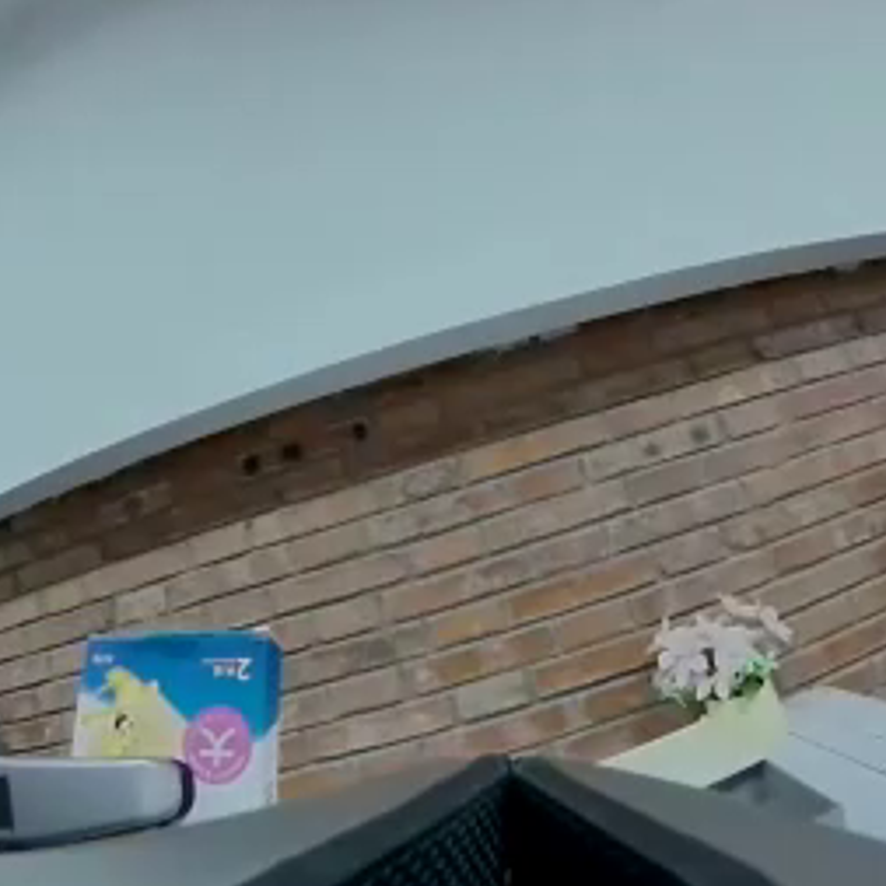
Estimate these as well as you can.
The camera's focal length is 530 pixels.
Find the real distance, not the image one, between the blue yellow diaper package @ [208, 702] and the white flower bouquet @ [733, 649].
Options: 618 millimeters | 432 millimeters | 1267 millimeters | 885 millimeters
618 millimeters
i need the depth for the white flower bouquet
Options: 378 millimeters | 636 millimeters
636 millimeters
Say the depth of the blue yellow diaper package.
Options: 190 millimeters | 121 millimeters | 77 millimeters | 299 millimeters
190 millimeters
